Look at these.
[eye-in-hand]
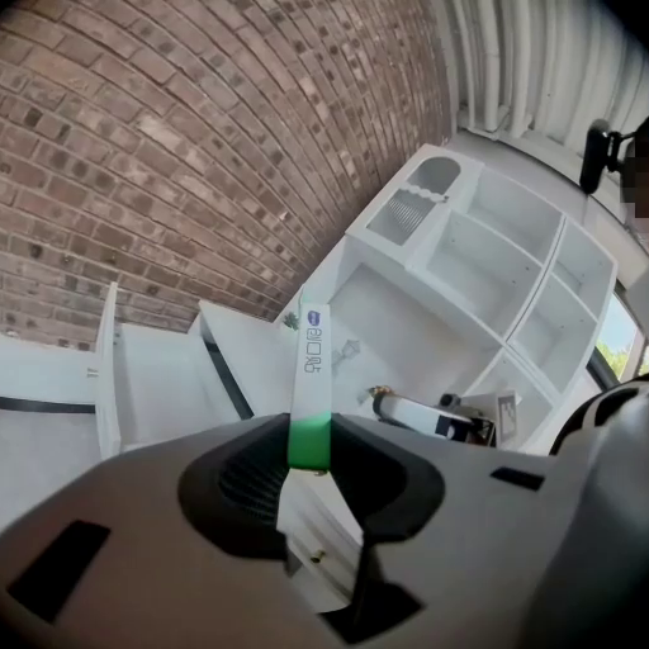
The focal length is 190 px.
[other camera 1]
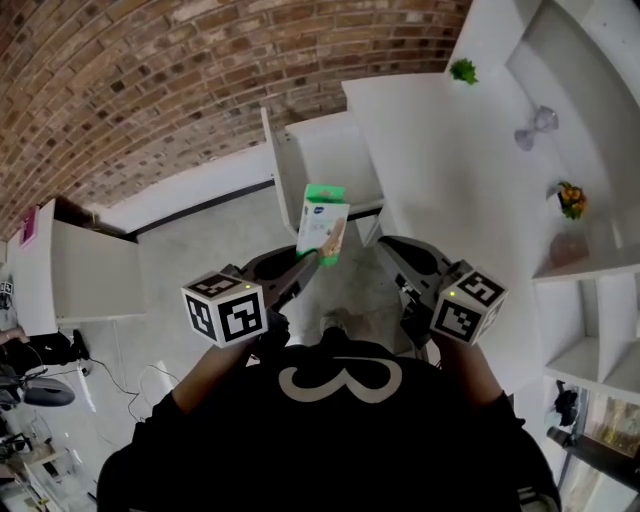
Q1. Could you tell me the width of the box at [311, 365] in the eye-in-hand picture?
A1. about 2.0cm

